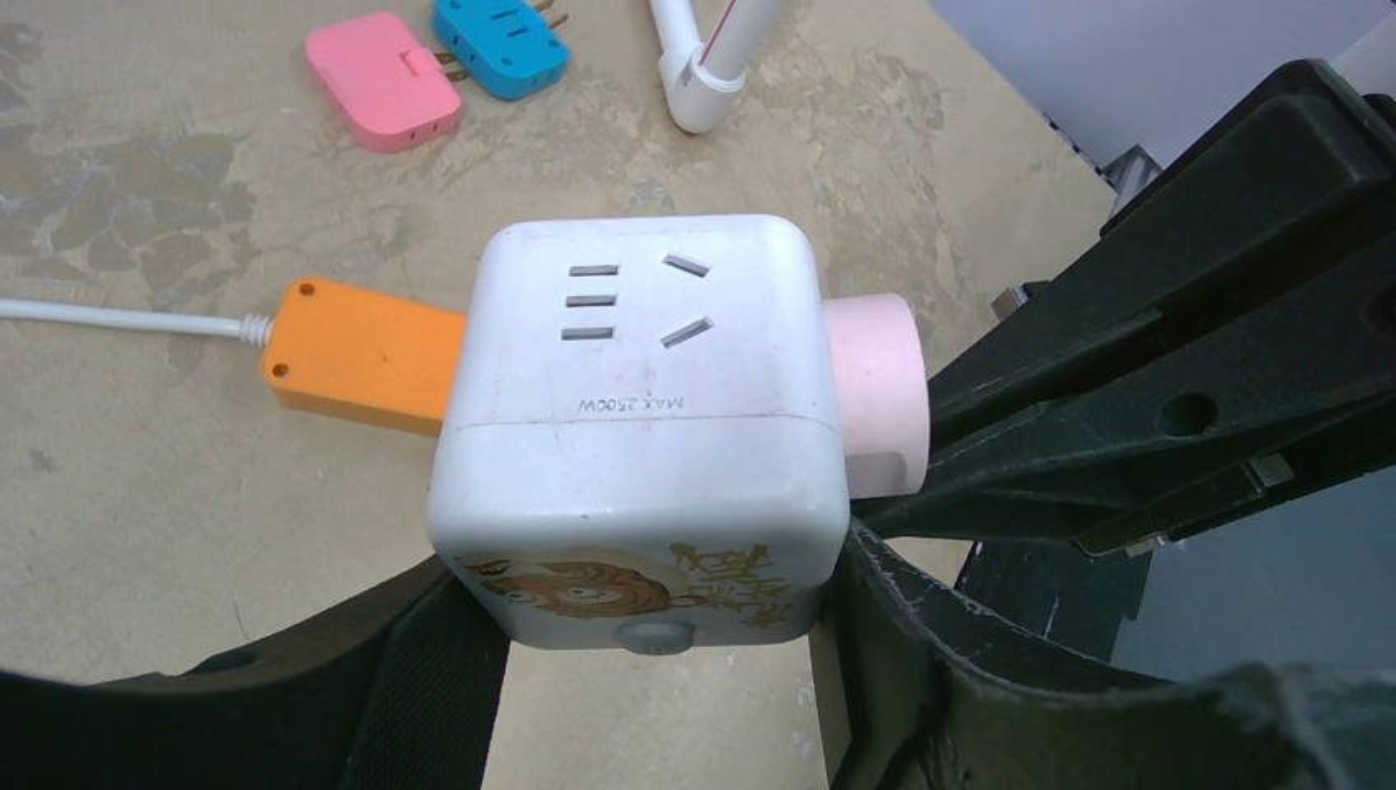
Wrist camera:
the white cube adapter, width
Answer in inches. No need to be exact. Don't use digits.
three inches
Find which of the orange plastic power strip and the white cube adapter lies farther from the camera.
the orange plastic power strip
